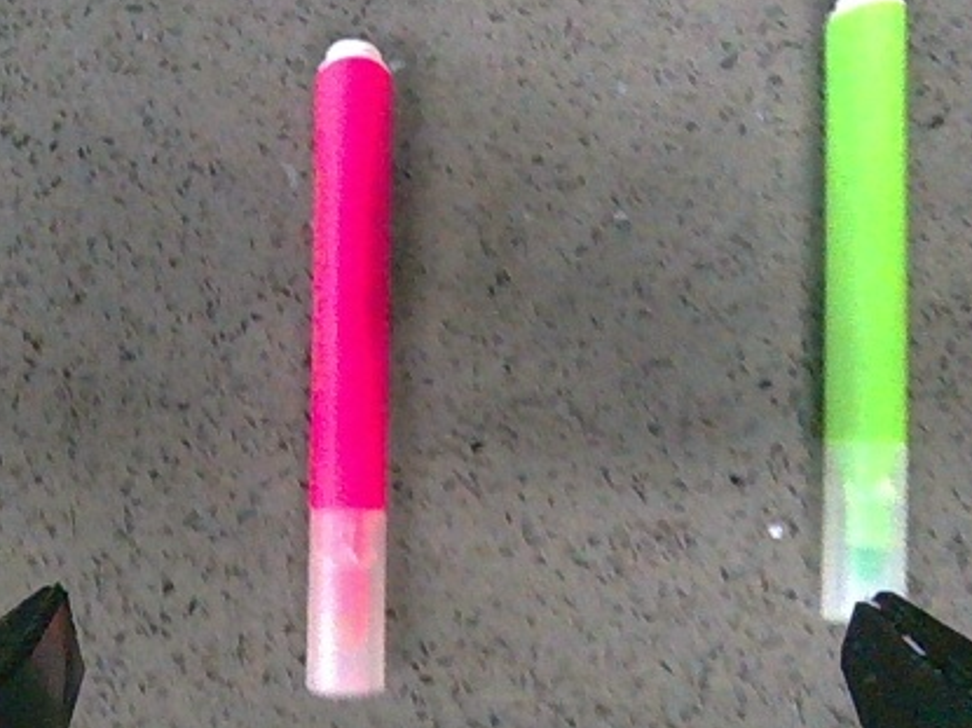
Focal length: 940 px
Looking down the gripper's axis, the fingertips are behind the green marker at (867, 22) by 12 centimeters.
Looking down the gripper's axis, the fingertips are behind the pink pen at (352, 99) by 11 centimeters.
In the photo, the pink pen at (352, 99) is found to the left of the gripper.
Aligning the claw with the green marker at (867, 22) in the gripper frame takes 9 centimeters to the right and 4 centimeters up.
